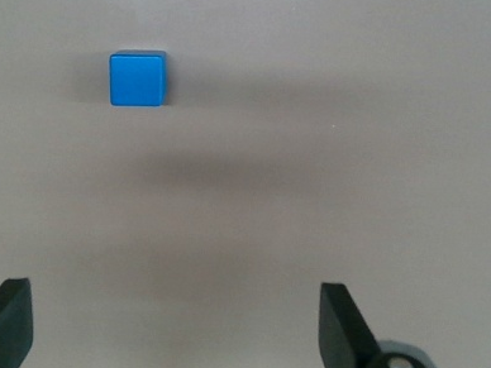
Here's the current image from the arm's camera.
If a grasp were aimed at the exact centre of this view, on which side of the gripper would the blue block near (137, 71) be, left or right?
left
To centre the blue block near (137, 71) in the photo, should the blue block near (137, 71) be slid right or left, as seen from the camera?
right
